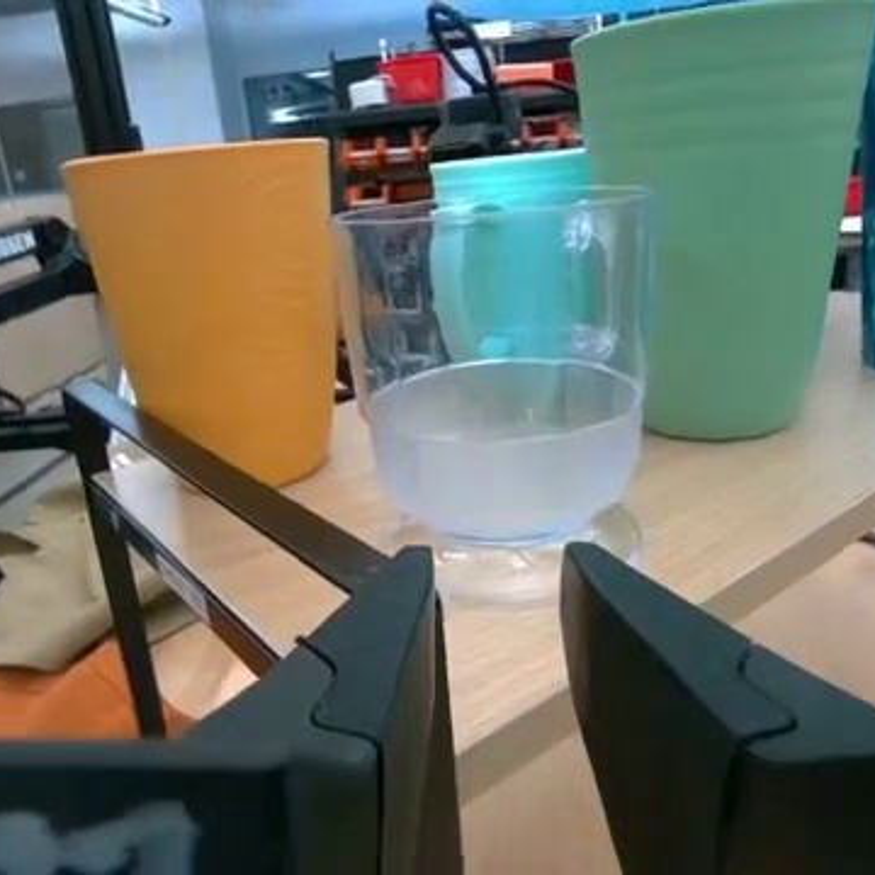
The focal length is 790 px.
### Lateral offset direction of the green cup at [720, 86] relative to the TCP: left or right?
right

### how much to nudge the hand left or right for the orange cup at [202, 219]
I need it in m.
left by 0.069 m

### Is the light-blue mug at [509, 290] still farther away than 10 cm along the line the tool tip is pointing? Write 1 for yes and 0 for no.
0

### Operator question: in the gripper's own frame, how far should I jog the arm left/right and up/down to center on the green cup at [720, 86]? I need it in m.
right by 0.069 m; up by 0.071 m

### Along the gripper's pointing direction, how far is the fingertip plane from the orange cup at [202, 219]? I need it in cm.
approx. 12.3 cm

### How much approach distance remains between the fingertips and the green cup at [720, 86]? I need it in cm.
approx. 13.2 cm

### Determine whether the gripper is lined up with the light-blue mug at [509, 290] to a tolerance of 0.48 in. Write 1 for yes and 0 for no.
0

